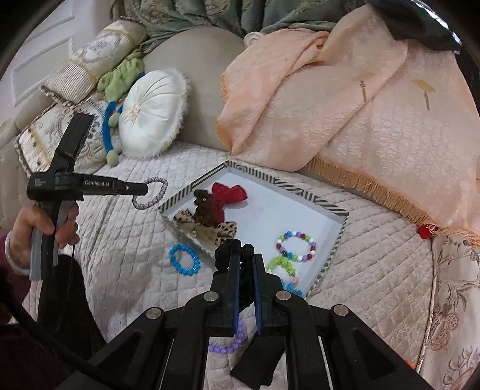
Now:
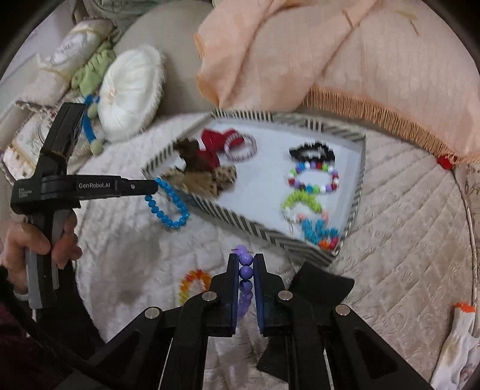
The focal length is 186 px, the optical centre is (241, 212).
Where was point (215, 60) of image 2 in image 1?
[236, 110]
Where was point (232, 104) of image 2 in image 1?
[243, 151]
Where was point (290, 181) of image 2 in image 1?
[277, 244]
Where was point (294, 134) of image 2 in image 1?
[290, 198]
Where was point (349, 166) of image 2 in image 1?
[327, 239]
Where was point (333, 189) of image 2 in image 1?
[308, 259]
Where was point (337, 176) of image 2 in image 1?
[314, 248]
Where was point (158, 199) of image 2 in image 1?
[169, 238]
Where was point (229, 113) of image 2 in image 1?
[239, 166]
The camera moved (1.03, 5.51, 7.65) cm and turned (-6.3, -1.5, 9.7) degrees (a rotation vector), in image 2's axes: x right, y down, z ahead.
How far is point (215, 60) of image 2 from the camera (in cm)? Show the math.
Match in image 1: (236, 110)
Lens distortion: too large to triangulate
Estimated depth ~ 34.0 cm
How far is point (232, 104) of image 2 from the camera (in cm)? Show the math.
Match in image 1: (243, 151)
Lens distortion: too large to triangulate
Estimated depth ~ 44.4 cm
